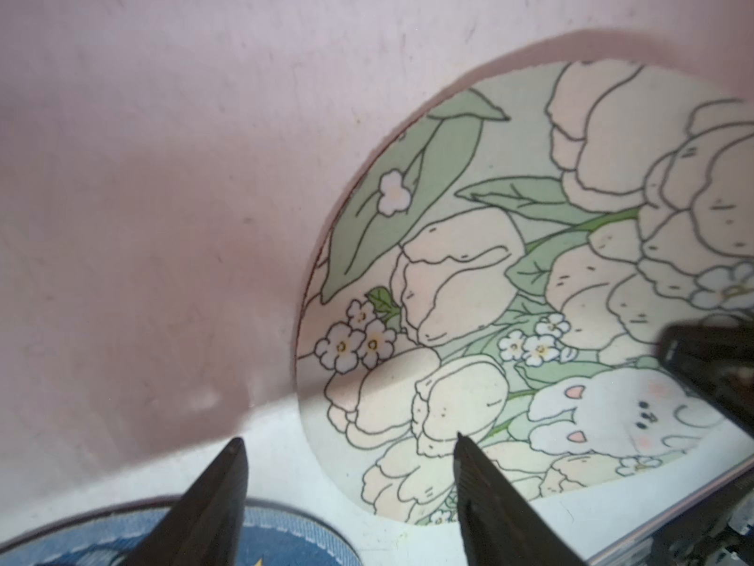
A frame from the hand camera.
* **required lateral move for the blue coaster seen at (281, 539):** left
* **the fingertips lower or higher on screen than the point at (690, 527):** higher
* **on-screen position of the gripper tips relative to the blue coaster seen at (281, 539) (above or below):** above
